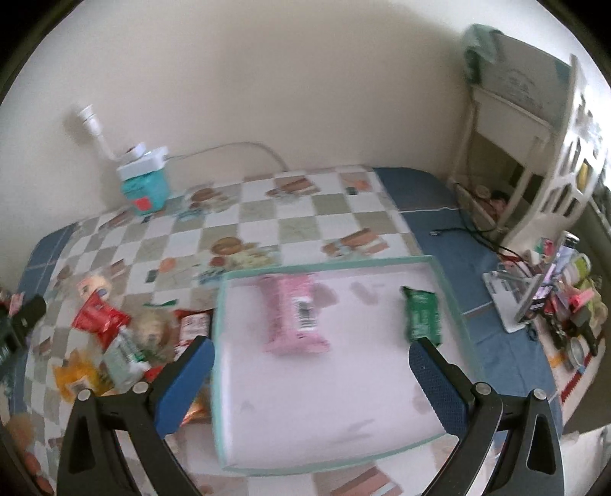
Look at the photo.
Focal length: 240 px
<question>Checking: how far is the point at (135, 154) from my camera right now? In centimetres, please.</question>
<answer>31.3 centimetres</answer>
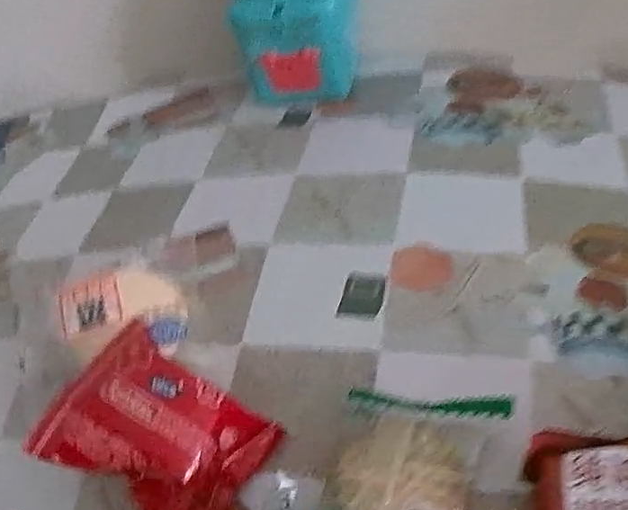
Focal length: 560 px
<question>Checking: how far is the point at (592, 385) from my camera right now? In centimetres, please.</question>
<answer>20.9 centimetres</answer>
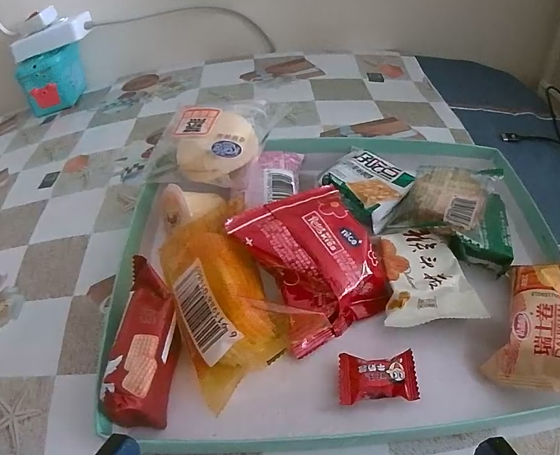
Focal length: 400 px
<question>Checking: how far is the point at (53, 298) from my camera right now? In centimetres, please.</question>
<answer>25.6 centimetres</answer>
